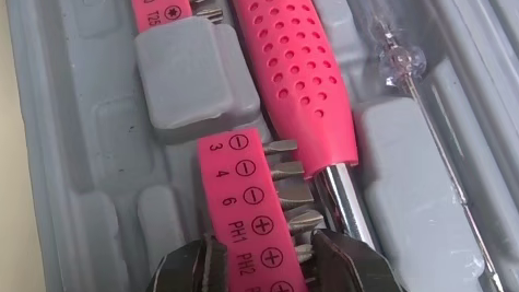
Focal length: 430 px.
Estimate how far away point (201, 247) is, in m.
0.091
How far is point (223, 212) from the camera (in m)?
0.098
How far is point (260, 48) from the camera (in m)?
0.118
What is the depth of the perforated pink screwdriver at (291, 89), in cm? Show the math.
Physical span ≈ 2.1 cm
Opposite edges: (263, 99), (340, 75)
Apparent span = √((340 − 263)² + (99 − 75)²) = 81 px
Depth = focal length × physical span / apparent span = 430 × 2.1 / 81 = 11.1 cm
